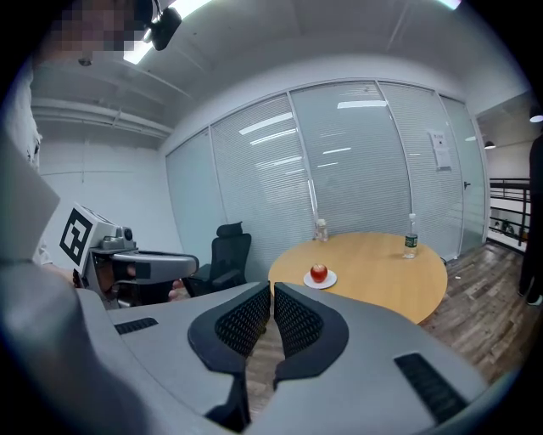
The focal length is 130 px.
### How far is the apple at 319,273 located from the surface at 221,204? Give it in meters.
About 1.37 m apart.

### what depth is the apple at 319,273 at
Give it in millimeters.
It's roughly 501 mm from the lens.

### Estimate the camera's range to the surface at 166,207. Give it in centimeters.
174 cm.

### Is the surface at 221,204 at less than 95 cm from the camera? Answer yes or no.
No.

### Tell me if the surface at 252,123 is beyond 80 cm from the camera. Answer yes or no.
Yes.

